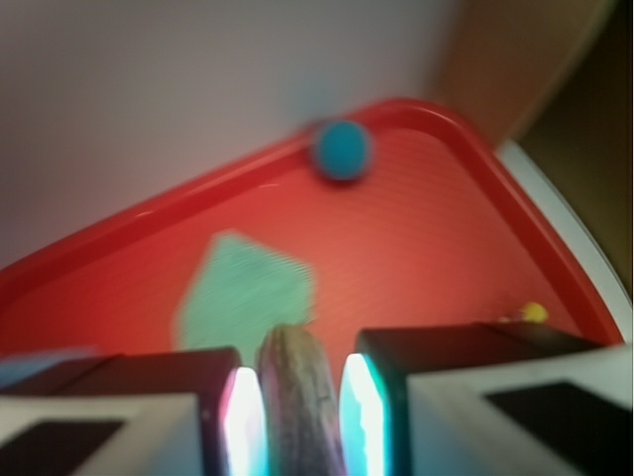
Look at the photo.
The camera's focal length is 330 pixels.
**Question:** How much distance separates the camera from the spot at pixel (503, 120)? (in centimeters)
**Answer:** 20.9 centimeters

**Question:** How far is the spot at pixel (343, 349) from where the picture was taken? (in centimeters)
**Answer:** 20.7 centimeters

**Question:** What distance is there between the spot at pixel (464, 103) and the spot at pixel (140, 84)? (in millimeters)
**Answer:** 217 millimeters

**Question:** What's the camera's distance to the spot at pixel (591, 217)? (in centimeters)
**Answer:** 22.7 centimeters

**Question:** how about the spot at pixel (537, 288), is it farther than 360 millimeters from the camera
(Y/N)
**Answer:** N

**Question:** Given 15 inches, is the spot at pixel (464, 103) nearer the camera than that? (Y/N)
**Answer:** Y

